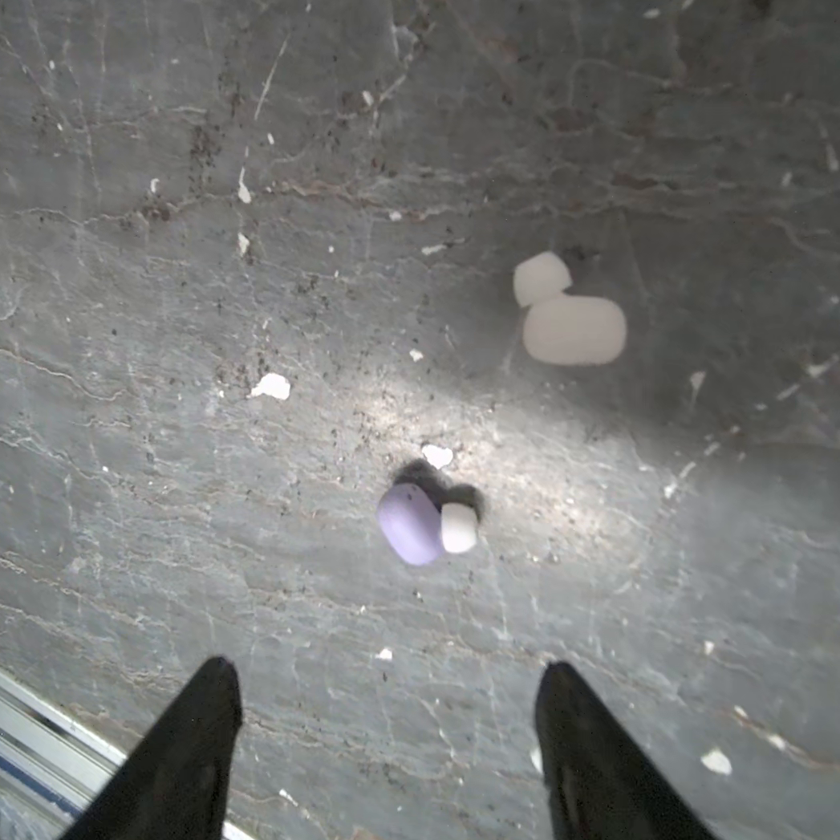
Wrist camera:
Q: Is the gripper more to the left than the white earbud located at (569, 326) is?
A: Yes.
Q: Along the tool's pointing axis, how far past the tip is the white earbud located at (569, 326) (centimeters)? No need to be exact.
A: 5
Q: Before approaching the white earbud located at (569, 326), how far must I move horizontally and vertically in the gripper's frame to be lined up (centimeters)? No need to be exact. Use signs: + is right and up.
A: [4, 4]
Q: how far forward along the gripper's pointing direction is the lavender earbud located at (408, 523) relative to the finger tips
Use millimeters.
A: 49
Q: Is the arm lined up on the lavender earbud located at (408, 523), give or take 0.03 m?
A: Yes.
